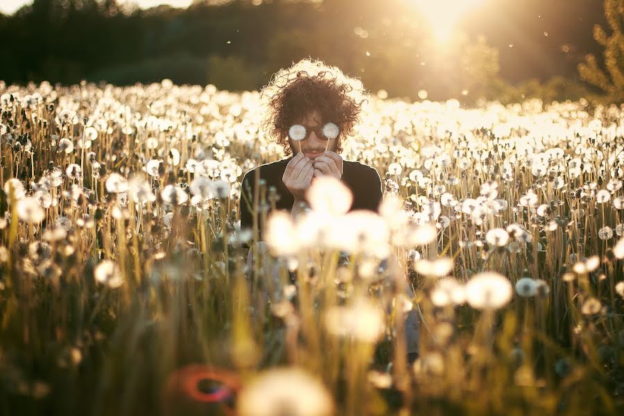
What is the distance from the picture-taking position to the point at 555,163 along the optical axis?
4598mm

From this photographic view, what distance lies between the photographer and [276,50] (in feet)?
122

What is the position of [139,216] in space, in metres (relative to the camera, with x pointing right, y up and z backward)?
(-0.89, -0.04, -3.05)

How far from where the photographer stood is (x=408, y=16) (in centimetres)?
3684

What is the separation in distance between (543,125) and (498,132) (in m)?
1.18

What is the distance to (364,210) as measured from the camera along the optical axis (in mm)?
3842

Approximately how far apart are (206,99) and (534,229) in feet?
32.1

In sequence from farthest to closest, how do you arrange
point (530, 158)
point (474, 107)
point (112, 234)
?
point (474, 107), point (530, 158), point (112, 234)

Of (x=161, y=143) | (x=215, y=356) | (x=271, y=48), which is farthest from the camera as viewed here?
(x=271, y=48)

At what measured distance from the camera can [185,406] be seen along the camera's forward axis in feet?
5.30

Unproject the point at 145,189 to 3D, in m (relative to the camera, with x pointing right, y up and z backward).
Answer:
(-0.66, 0.07, -2.34)

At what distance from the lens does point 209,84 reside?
1169 inches

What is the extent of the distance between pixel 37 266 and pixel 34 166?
320 cm

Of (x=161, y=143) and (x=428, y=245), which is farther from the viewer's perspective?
(x=161, y=143)

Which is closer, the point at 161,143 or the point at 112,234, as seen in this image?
the point at 112,234

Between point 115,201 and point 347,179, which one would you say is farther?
point 347,179

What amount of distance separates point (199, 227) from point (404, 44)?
3277 cm

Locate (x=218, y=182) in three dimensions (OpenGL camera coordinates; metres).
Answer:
(-0.36, 0.10, -2.32)

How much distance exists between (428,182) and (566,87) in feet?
83.8

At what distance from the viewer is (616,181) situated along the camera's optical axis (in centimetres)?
380

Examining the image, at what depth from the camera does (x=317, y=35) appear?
3941cm

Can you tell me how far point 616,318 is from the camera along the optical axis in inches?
102

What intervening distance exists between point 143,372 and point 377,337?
873 millimetres
